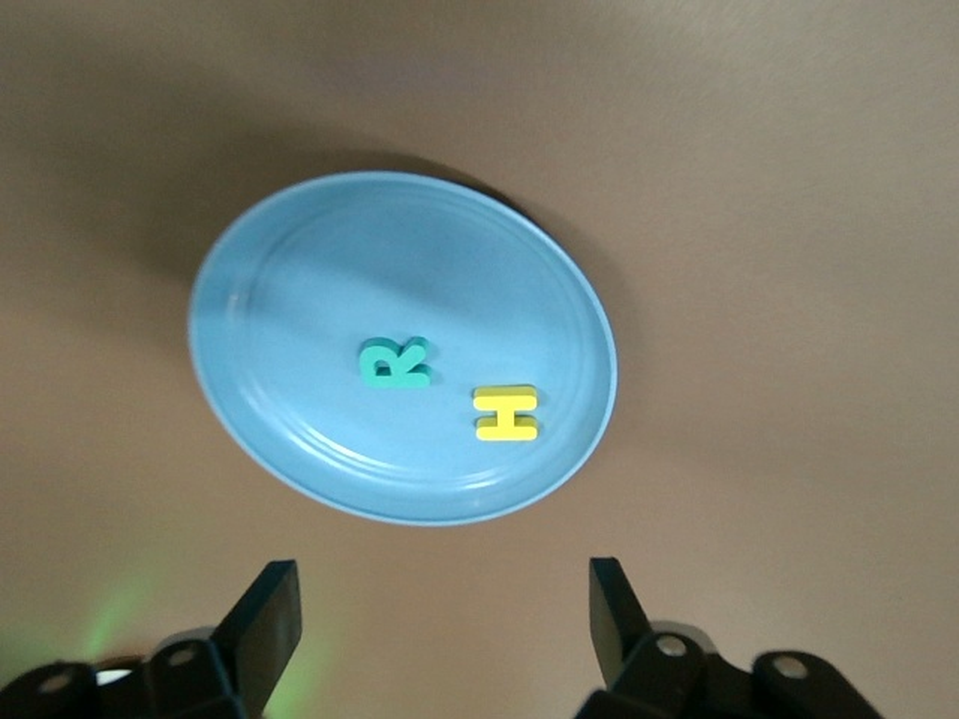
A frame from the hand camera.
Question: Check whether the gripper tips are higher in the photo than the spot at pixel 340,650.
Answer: yes

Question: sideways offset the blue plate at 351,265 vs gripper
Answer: left by 0.047 meters

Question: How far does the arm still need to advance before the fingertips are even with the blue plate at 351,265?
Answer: 0.105 meters

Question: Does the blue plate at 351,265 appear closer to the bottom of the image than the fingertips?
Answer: no

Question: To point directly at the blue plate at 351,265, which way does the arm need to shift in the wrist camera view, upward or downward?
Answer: up

